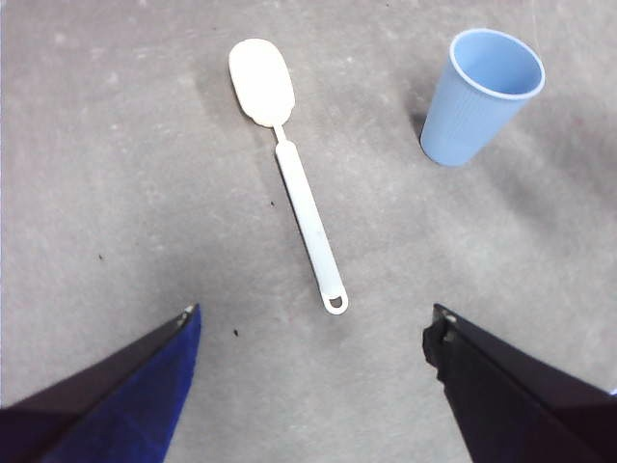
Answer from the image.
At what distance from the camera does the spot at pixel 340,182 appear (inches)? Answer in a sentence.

The spot at pixel 340,182 has a depth from the camera of 16.5 in.

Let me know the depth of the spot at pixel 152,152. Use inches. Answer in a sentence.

Looking through the camera, the spot at pixel 152,152 is about 16.0 in away.

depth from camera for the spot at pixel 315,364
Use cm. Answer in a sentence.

Along the camera's viewing axis, the spot at pixel 315,364 is 33.1 cm out.

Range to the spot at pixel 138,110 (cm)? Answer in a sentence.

The estimated depth of the spot at pixel 138,110 from the camera is 42.9 cm.

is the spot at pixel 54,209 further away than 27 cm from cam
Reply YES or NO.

YES

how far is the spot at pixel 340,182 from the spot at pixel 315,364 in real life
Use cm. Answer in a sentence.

As the crow flies, the spot at pixel 315,364 to the spot at pixel 340,182 is 17.4 cm.

